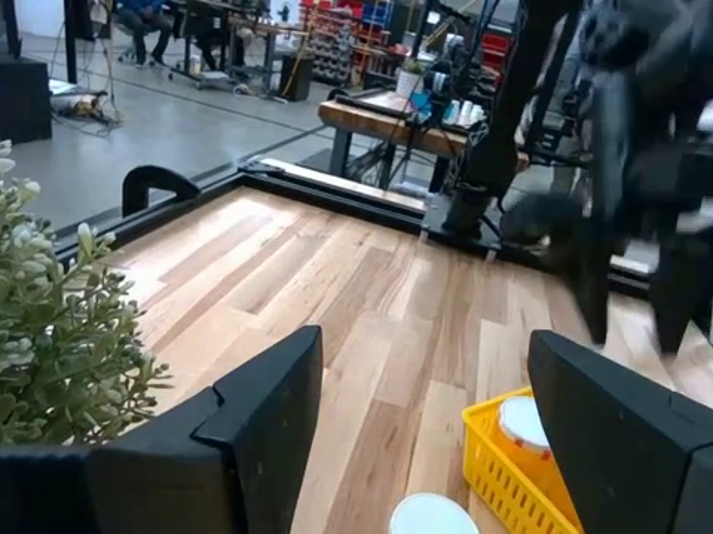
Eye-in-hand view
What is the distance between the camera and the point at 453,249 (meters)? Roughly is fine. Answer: 0.73 m
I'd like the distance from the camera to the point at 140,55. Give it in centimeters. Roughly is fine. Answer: 507 cm
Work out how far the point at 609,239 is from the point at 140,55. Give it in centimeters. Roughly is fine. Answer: 573 cm
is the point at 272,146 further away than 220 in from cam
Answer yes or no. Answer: no
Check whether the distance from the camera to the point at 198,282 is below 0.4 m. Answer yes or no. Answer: no
